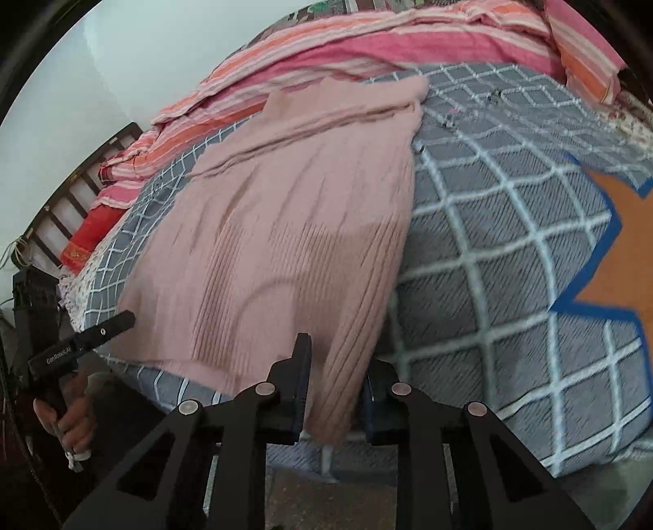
camera to pixel <152, 338> distance pls
[centimetres] Leave out the unit. -> 18.5
Tell me the depth offset from pixel <252, 316> to pixel <206, 239>. [centimetres] Leave out the unit. -> 5.3
Find the distance between pixel <436, 191> and the camera. [centimetres] Leave out the unit. -> 12.9
Between pixel <436, 191> and pixel <252, 316>, what's the distance? [centimetres] Leave out the unit. -> 12.7
is pixel <177, 238> further away than 9 cm from cam -> yes
Determine the distance from pixel <298, 239> to pixel <177, 238>. [centimetres] Leave out the unit. -> 16.2
Tell me how far into the scene pixel <298, 239> sits, measured from the camera. [centimetres] Leave out the unit. -> 14.2
Please verify whether the lens is less than 50 cm from pixel <276, 114>. -> yes
